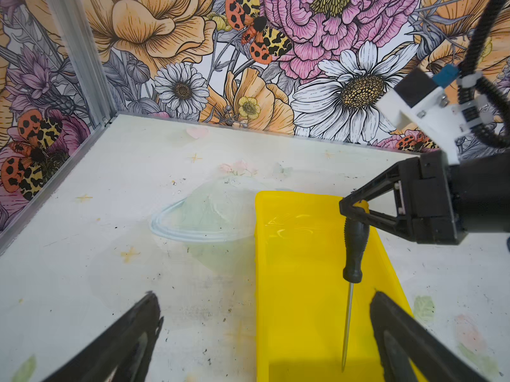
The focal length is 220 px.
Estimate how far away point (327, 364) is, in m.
0.260
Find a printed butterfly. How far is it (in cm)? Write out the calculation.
Location: (41, 130)
Opposite edges: (18, 189), (42, 116)
Apparent size = √((42 − 18)² + (189 − 116)²) = 77 px
True size ≈ 12.8 cm
Depth = focal length × true size / apparent size = 220 × 12.8 / 77 = 36.6 cm
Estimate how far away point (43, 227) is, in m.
0.313
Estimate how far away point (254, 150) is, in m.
0.517
